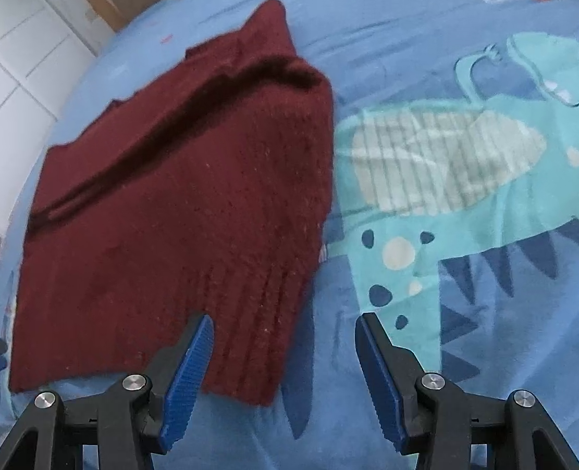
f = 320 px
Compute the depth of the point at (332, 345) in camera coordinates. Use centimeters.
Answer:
Approximately 17.4cm.
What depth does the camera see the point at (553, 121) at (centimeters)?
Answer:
Estimated at 16.4cm.
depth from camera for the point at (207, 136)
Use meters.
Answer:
Estimated at 0.281m.
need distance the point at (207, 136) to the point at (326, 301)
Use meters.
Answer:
Estimated: 0.187m.
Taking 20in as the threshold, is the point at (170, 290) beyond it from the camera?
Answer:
No.
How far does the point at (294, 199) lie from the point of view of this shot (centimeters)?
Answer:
About 21.1cm from the camera.
